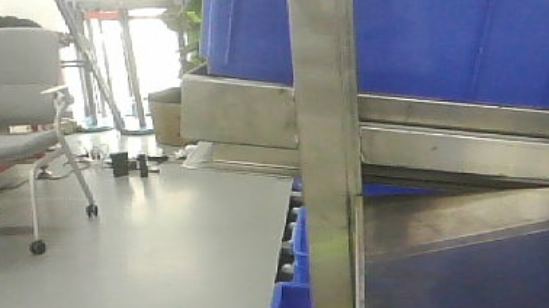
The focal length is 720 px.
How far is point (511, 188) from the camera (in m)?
0.77
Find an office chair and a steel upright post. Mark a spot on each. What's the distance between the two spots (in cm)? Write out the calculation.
Office chair: pixel (9, 108), depth ~ 308.4 cm
Steel upright post: pixel (320, 135), depth ~ 71.9 cm
Gap across the image ~ 139.7 cm
Depth gap = 308.4 - 71.9 = 236.5 cm
Distance = sqrt(gap across the image**2 + depth gap**2) = sqrt(139.7**2 + 236.5**2) = 274.7 cm
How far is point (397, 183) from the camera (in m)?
0.77
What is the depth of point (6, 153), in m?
2.71
